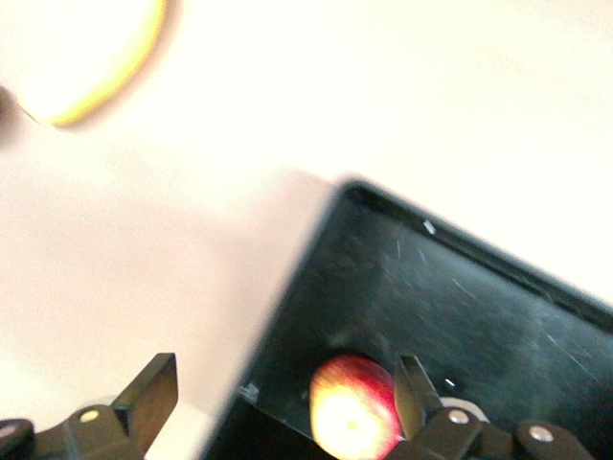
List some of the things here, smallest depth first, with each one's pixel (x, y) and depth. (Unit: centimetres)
red apple: [353, 416]; 26.2 cm
black plastic tray: [382, 278]; 31.4 cm

